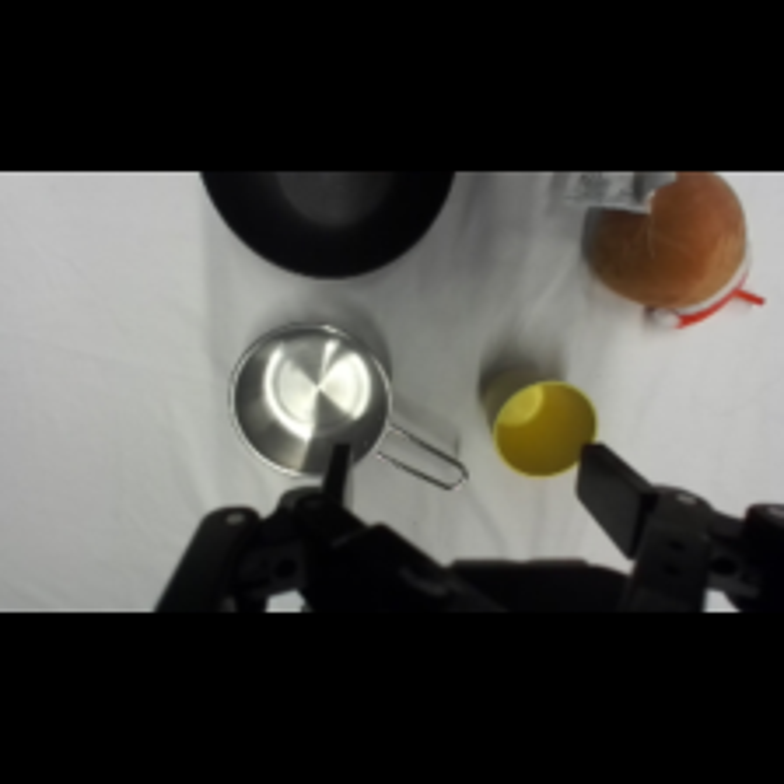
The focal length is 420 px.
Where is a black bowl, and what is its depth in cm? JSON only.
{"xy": [313, 225], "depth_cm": 34.9}
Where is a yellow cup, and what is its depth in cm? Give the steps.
Position in the image: (544, 432)
Endpoints: (510, 464), (581, 392)
Size in the image = sqrt((581 - 510)^2 + (464 - 392)^2) = 101 px
True size ≈ 8.2 cm
Depth = focal length * true size / size in the image = 420 * 8.2 / 101 = 34.1 cm
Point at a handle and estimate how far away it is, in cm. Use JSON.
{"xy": [393, 428], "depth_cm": 39.7}
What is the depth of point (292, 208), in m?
0.346
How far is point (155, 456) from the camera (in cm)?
41.5
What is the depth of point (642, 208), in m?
0.286
